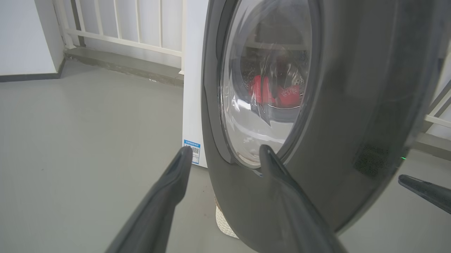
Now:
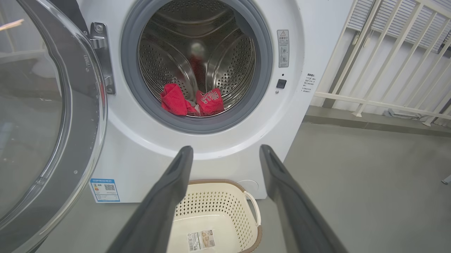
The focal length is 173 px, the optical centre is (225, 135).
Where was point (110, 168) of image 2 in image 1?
[200, 135]
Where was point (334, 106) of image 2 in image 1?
[427, 131]
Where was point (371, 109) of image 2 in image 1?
out of view
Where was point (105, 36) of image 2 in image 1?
[227, 33]
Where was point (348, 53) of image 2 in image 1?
out of view
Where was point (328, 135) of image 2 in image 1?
[413, 163]
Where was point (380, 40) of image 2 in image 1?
out of view
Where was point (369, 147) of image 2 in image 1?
out of view
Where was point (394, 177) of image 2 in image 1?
out of view
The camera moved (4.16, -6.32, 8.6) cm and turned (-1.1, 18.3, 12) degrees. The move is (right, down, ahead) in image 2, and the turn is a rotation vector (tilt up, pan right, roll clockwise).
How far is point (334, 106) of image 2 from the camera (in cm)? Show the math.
In image 1: (427, 131)
Lens distortion: too large to triangulate
Depth ≈ 158.0 cm
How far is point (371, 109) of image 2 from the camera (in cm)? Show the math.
In image 1: out of view, so can't triangulate
Depth ≈ 163.7 cm
